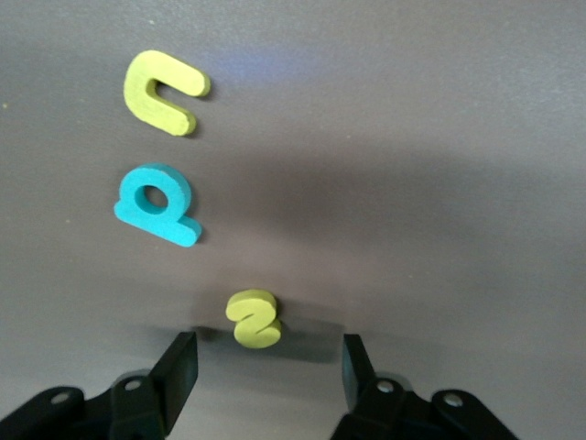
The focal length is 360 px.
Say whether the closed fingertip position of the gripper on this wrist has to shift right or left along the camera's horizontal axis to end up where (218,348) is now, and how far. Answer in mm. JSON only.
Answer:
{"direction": "left", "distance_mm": 24}

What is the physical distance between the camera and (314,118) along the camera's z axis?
0.414 ft

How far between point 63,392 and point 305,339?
0.297ft

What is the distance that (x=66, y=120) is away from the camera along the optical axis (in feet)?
0.414

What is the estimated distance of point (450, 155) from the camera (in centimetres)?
13.1

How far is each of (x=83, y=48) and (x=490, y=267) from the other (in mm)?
173

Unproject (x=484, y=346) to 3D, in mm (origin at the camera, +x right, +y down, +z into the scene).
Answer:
(86, 57, 159)

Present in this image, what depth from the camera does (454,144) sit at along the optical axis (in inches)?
5.09

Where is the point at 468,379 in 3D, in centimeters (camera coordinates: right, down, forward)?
(8.1, 7.4, 16.5)

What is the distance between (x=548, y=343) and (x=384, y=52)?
0.146 metres

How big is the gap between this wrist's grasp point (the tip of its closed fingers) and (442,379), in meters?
0.081

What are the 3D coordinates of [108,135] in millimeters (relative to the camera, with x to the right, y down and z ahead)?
(-68, -31, 128)

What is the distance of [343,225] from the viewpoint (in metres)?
0.140

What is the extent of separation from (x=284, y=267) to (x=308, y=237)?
0.053 ft

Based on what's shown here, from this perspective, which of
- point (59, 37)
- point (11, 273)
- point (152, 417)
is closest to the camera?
point (152, 417)

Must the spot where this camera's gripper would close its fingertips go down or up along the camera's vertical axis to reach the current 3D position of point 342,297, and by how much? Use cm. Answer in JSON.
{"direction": "up", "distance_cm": 2.8}

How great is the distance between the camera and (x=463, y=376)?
164 mm

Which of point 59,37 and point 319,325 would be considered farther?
point 319,325

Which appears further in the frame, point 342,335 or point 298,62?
point 342,335

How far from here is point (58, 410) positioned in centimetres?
9.9

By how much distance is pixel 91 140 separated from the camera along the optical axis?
0.129 meters

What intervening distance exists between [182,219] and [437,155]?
0.321ft

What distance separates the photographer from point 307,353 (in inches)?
6.30

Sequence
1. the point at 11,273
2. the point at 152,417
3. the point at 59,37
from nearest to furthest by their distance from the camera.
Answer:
the point at 152,417
the point at 59,37
the point at 11,273

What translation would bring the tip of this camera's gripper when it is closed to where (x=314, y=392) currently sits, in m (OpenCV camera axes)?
(0.020, 0.022, 0.004)

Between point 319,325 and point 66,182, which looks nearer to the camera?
point 66,182

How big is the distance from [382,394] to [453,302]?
6.2 centimetres
